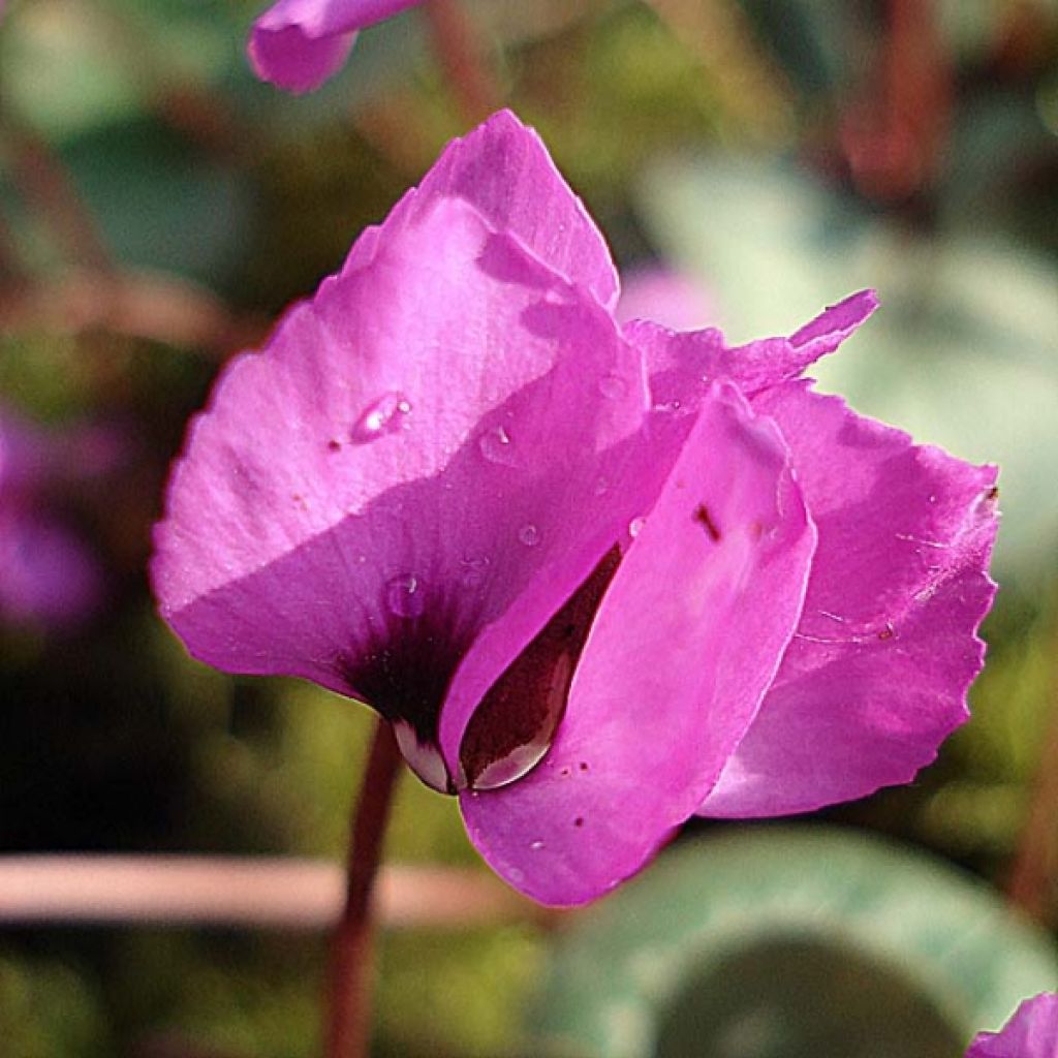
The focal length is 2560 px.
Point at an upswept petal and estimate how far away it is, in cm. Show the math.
Location: (402, 466)
Endpoints: (199, 656), (580, 292)
Span in pixels = sqrt((580 - 199)^2 + (656 - 292)^2) = 527 px
Real span: about 1.3 cm
Distance from the camera = focal length * real span / span in pixels = 2560 * 1.3 / 527 = 6.3 cm
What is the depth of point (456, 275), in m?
0.060
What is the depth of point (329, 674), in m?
0.065
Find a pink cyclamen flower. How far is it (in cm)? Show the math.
Location: (571, 537)
Endpoints: (222, 385), (965, 709)
Span in pixels = sqrt((965 - 222)^2 + (709 - 385)^2) = 811 px
Real span: about 1.9 cm
Distance from the camera = focal length * real span / span in pixels = 2560 * 1.9 / 811 = 6.0 cm
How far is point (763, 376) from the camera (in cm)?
6.0
